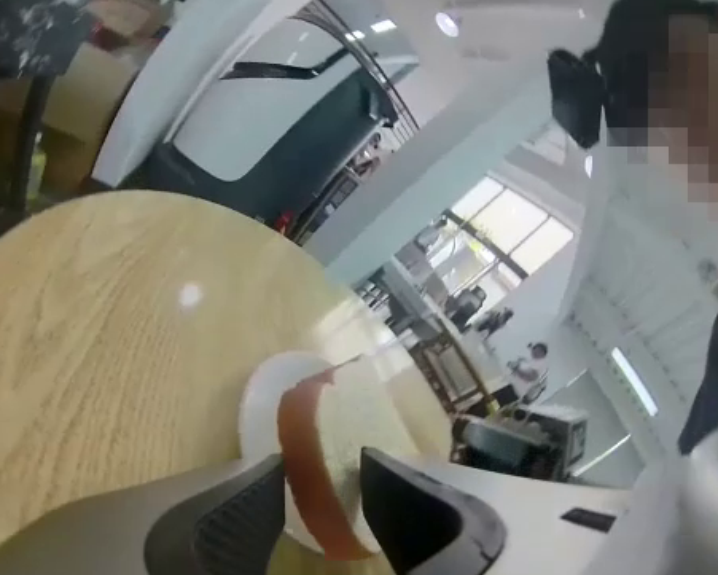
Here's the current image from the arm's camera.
the plate near <261, 400> distance to camera: 12.4 cm.
the spot at pixel <524, 363> vs the crust near <309, 448> closest: The crust near <309, 448>.
the crust near <309, 448> to the plate near <261, 400> straight line: 5.9 cm.
